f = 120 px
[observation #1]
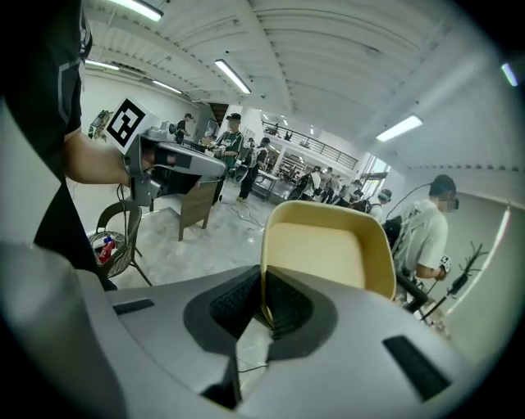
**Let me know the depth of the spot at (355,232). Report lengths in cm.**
The spot at (355,232) sits about 14 centimetres away.

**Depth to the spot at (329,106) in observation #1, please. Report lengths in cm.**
Estimated at 203 centimetres.

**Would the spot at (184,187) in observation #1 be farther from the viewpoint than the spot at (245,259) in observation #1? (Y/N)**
N.

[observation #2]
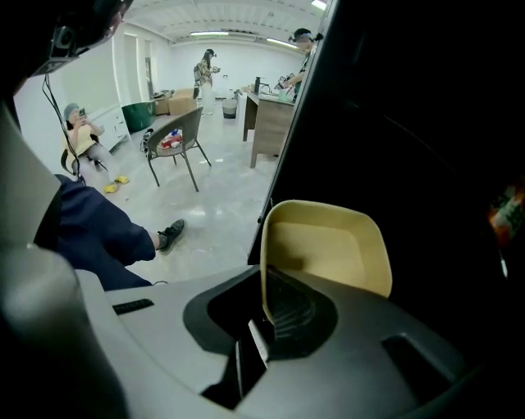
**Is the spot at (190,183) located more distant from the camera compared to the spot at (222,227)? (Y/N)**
Y.

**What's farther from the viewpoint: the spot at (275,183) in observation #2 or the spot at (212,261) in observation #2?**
The spot at (212,261) in observation #2 is farther.

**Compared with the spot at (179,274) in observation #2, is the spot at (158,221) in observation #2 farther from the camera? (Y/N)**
Y.

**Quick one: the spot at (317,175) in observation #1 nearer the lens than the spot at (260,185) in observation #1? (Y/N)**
Y.

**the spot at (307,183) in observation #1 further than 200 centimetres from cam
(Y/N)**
Y.

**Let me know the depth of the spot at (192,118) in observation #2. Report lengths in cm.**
Estimated at 67 centimetres.

